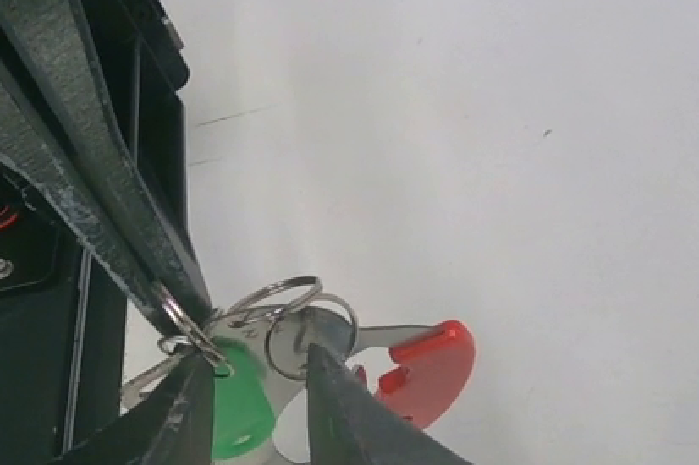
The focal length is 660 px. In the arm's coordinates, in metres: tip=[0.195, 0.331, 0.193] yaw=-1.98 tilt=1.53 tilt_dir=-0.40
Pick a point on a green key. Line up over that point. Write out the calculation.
Green key: at (242, 410)
Where the gripper would land: (269, 386)
Gap right in the picture ~ -0.008 m
Gap up in the picture ~ -0.002 m
Picture right, in the arm's axes = (cos(yaw), sin(yaw)) = (cos(-1.98), sin(-1.98)) = (-0.398, -0.917)
Picture up, in the arm's axes = (-sin(yaw), cos(yaw)) = (0.917, -0.398)
Move = gap right * picture right + gap up * picture up = -0.008 * (-0.398, -0.917) + (-0.002) * (0.917, -0.398) = (0.001, 0.008) m
New position = tip + move = (0.195, 0.331) + (0.001, 0.008) = (0.196, 0.339) m
Distance to move = sqrt(0.001**2 + 0.008**2) = 0.008 m
Already lined up (within 0.02 m)? 0.008 < 0.02, so yes
